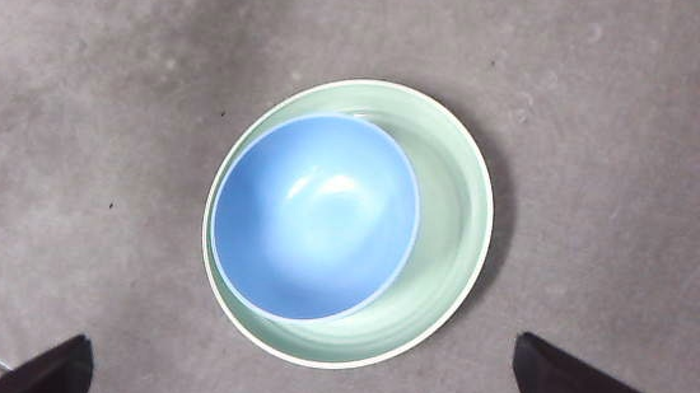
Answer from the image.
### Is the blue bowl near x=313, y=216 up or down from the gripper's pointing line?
down

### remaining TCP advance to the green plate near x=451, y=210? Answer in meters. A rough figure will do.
0.25

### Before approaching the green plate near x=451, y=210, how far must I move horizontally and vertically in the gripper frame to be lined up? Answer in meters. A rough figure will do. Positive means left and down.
-0.10, 0.06

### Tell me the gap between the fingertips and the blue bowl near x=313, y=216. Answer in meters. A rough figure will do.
0.29

